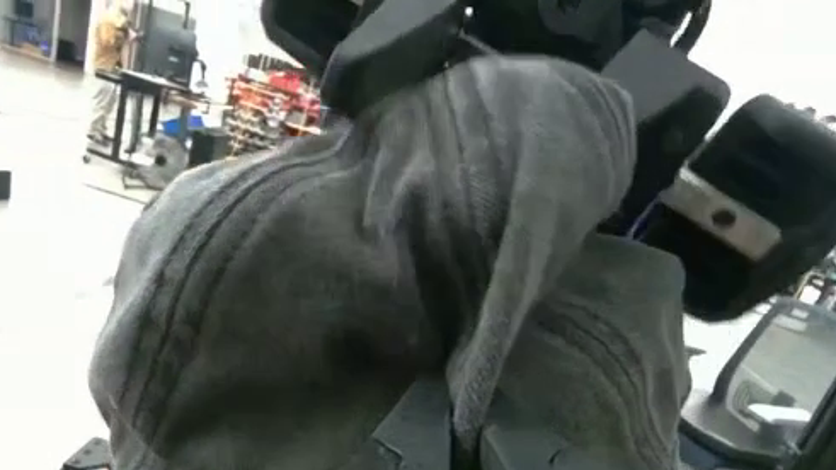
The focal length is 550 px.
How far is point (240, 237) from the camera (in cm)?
10.5
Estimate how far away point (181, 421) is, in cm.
10.9
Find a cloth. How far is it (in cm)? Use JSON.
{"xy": [377, 256], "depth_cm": 10.4}
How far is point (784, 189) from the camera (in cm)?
14.8
